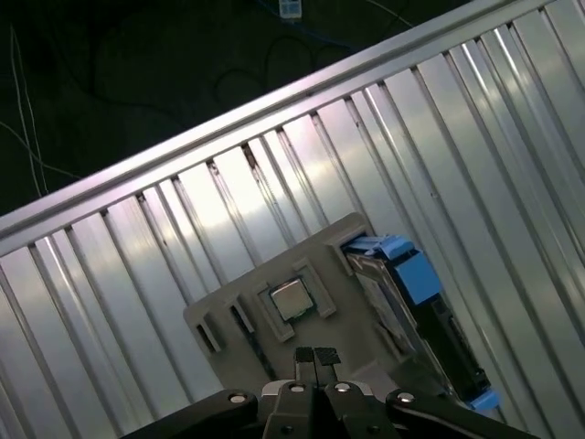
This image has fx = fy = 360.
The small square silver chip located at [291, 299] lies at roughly 35.2 cm from the camera.
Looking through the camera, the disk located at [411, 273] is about 21.7 cm away.
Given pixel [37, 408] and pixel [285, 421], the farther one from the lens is pixel [37, 408].
